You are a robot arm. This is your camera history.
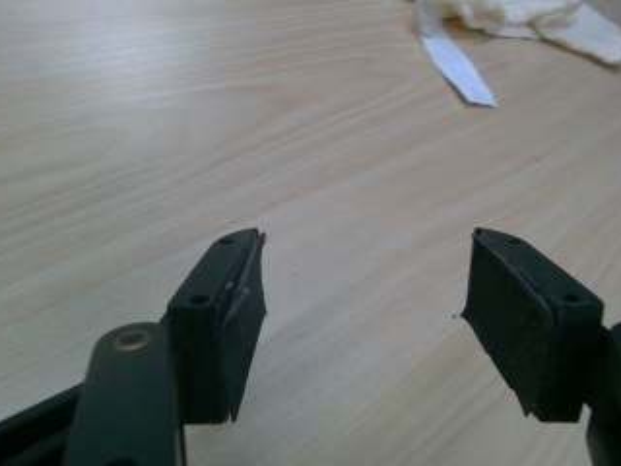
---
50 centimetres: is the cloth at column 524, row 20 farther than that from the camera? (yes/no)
no
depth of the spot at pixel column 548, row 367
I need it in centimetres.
6.9
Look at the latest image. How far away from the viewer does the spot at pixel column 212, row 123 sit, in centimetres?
19.7
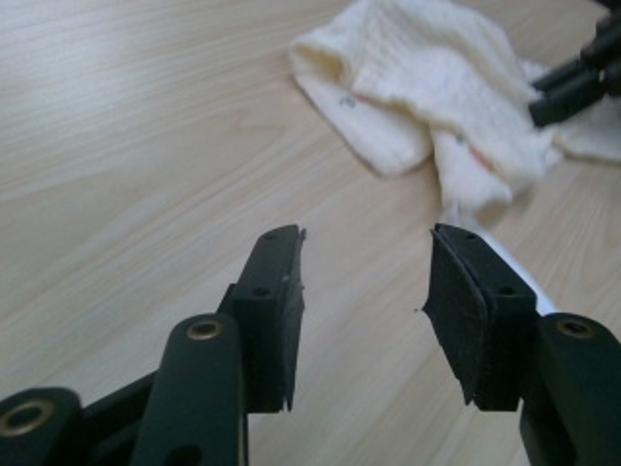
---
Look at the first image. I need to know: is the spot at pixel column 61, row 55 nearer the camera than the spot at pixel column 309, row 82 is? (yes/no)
yes
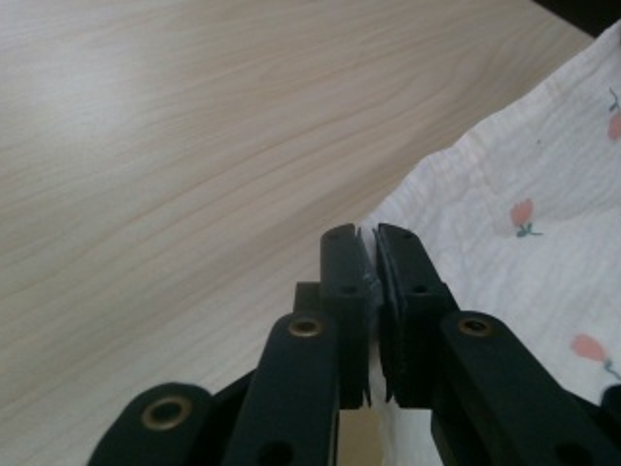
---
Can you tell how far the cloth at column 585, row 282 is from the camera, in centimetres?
21.0
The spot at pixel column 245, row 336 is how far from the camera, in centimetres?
16.0
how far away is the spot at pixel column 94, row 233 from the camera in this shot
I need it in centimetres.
17.3
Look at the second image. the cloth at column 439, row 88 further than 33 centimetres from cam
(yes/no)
no
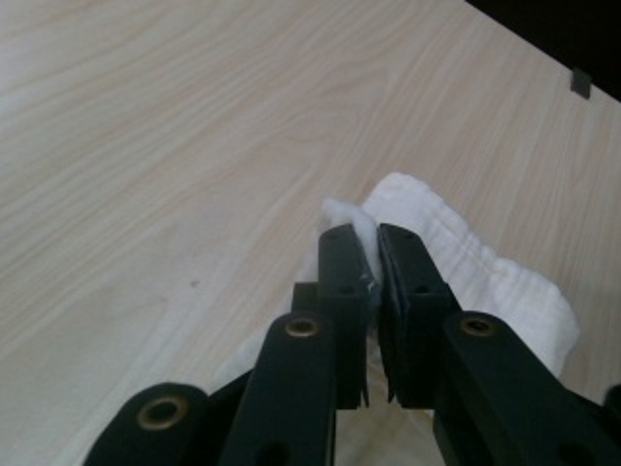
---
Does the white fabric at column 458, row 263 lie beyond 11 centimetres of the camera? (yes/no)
yes
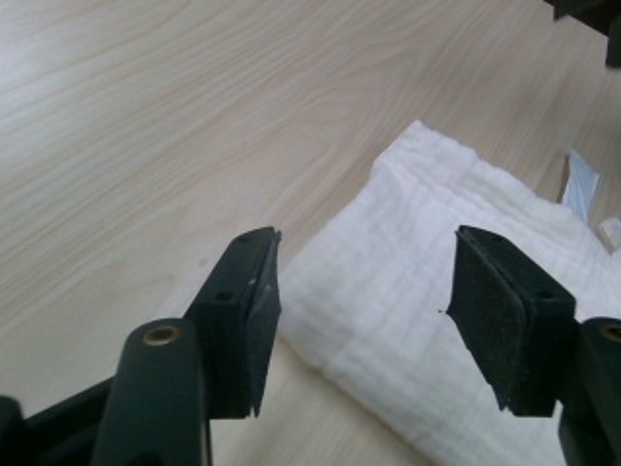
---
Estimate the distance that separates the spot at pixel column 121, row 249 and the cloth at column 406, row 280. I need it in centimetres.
12.5
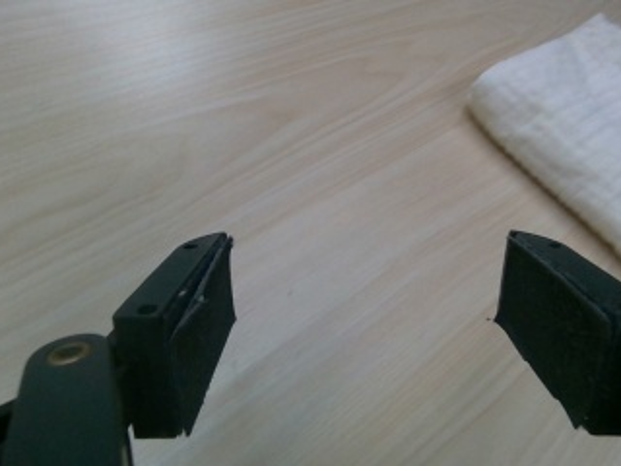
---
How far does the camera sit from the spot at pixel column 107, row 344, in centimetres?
6.7
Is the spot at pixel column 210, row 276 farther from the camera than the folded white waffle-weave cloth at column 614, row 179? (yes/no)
no
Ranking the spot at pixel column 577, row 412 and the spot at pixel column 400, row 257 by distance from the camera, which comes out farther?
spot at pixel column 400, row 257
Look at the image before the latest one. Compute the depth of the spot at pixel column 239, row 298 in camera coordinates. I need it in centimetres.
7.0
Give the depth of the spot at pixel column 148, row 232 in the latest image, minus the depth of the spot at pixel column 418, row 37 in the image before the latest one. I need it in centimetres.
-14.2
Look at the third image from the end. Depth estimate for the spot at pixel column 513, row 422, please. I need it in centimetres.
4.9
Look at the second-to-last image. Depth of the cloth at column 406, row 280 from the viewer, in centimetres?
18.2
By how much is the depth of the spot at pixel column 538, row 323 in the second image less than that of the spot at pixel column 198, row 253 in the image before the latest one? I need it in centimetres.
12.4
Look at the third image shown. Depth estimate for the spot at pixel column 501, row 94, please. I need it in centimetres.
31.8
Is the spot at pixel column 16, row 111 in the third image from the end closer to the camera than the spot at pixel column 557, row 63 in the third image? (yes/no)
yes
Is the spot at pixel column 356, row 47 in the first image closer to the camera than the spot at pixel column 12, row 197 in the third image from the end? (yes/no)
no
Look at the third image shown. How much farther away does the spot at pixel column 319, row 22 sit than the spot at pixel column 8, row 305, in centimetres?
17.1
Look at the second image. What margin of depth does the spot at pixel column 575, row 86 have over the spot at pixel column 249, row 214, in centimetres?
6.4
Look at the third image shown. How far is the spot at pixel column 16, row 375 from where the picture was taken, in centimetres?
13.7
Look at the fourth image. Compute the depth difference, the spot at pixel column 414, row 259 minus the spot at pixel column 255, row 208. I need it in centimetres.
-13.5
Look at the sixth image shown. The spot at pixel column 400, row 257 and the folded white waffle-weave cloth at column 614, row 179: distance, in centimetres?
12.4
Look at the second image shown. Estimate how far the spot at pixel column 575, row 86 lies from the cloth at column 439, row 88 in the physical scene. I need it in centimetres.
8.7
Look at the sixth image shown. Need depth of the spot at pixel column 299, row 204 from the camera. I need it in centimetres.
19.5
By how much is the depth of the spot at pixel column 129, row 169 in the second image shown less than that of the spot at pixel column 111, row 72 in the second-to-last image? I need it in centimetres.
4.8
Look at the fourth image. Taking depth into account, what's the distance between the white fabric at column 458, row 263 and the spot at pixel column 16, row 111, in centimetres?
23.6
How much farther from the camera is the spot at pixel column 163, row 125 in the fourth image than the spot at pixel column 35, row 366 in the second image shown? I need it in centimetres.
9.4
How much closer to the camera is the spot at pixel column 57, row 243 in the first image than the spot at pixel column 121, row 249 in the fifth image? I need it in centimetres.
3.8
